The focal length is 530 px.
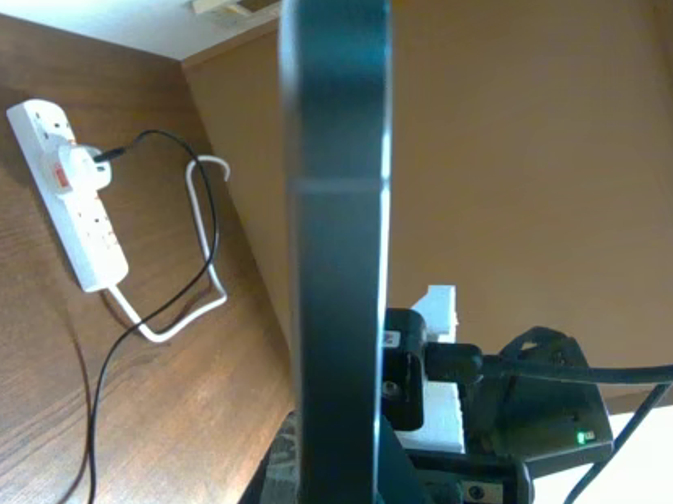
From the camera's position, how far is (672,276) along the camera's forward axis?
0.833 m

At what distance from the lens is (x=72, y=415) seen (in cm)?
49.9

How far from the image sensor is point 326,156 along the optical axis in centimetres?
5.1

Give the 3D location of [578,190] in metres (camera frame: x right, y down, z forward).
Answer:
(0.392, -0.100, 0.846)

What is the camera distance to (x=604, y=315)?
2.841 feet

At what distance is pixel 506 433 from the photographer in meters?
0.265

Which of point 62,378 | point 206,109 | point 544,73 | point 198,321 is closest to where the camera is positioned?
point 62,378

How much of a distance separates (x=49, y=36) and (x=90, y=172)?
0.721ft

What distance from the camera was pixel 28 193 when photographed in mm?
528

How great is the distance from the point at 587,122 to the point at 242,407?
0.703 m

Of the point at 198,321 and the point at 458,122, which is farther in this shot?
the point at 458,122

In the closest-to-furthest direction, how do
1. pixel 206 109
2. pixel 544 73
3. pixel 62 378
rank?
pixel 62 378 < pixel 544 73 < pixel 206 109

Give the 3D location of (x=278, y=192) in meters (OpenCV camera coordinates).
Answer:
(-0.110, -0.113, 1.001)

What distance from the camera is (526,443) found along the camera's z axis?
263 mm

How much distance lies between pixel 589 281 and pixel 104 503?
761mm

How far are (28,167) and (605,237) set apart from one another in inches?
32.15

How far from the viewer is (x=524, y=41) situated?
2.730 ft

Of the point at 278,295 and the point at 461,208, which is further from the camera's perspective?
the point at 278,295

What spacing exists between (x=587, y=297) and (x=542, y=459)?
26.84 inches

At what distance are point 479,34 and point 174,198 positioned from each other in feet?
1.801

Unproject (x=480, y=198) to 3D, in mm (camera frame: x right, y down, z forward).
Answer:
(243, -90, 883)

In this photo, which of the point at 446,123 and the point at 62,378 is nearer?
the point at 62,378

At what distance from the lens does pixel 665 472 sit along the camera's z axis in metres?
2.253
